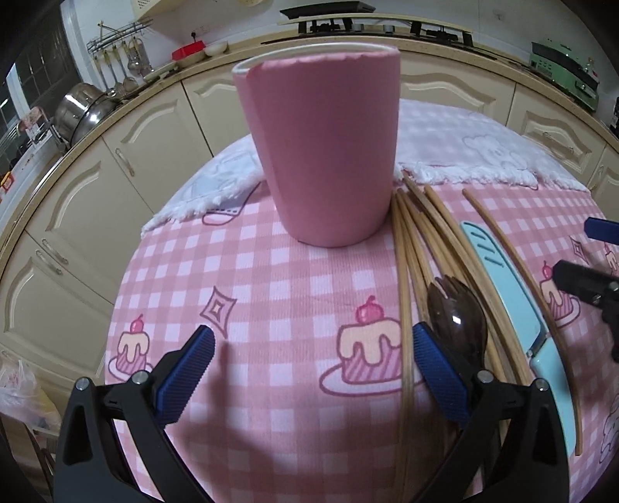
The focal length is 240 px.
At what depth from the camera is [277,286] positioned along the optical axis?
139mm

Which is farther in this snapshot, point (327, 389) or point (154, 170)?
point (154, 170)

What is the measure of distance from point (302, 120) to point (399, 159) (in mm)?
133

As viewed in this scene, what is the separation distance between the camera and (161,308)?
0.458ft

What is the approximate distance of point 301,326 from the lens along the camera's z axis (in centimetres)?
12.4

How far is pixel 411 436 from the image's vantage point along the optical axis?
83 mm

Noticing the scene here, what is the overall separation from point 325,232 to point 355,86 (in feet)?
0.273

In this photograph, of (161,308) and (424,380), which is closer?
(424,380)

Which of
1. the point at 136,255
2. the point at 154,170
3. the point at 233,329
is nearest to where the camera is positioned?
the point at 233,329

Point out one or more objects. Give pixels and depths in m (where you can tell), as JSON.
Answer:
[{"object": "dark spork", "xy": [457, 321], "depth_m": 0.102}, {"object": "light blue sheathed knife", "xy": [507, 294], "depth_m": 0.107}, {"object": "tall pink cup", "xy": [321, 147], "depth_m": 0.091}, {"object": "steel pot", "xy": [83, 112]}]

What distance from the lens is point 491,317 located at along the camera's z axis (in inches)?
4.05

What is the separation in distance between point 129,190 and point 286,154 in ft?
3.138

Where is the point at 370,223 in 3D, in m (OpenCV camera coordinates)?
(0.035, -0.021, 0.139)

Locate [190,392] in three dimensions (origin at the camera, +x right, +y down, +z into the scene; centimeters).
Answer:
(-5.2, 5.7, 8.1)

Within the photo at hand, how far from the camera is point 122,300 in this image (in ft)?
0.487

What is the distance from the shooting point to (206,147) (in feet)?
3.322

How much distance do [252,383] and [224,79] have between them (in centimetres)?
98.3

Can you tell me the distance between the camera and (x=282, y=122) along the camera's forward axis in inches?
3.28
